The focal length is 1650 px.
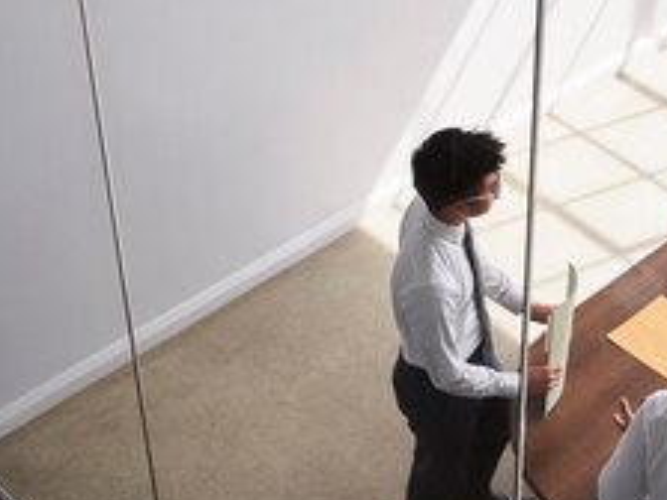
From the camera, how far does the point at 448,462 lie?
10.4ft

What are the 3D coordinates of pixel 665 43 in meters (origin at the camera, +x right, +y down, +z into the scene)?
(0.71, -0.44, 3.45)

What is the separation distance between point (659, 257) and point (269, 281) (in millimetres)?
942

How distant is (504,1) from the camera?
2.98 metres

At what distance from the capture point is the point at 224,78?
12.6ft

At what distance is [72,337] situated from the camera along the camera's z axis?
4393 millimetres

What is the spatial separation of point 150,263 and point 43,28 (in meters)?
0.62

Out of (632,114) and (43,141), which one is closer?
(632,114)

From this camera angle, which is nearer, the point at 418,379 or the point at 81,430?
the point at 418,379

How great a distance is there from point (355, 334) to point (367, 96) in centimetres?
48

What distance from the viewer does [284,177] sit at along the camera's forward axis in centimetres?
370

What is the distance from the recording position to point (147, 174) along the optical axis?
13.3ft

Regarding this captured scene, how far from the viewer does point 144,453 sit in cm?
420

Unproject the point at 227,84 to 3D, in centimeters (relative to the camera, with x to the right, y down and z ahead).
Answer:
(-24, -38, 383)

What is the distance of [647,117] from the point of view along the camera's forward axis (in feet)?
10.6

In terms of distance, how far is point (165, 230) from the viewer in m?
4.04

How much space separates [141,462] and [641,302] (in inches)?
64.0

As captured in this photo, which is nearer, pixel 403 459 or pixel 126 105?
pixel 403 459

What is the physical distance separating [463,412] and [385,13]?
0.83 m

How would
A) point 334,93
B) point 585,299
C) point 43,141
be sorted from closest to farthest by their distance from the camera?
point 585,299 < point 334,93 < point 43,141

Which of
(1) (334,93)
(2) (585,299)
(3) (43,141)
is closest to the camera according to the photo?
(2) (585,299)

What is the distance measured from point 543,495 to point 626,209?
1.88 ft

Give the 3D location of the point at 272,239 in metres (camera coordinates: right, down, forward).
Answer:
(-0.13, -0.02, 3.72)
